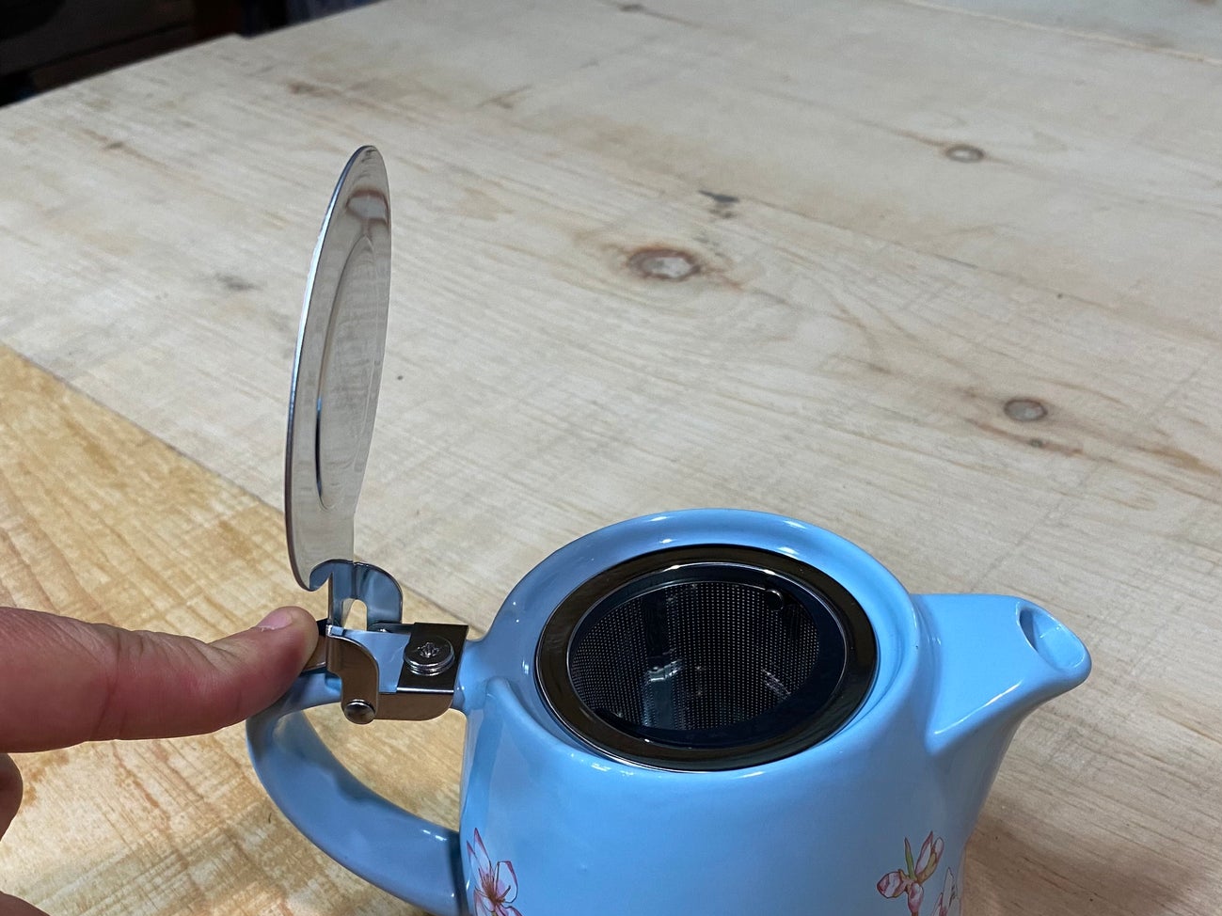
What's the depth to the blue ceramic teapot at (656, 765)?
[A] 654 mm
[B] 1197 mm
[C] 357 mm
C
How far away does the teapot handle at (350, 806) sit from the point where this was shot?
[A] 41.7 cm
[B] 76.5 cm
A
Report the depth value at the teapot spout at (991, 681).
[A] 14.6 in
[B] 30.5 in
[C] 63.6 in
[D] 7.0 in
A
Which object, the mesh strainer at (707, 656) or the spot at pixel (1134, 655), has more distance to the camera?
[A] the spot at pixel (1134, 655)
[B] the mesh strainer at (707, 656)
A
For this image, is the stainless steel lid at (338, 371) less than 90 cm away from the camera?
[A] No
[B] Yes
B
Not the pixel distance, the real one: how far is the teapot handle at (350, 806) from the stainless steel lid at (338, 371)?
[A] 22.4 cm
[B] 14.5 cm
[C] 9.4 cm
C
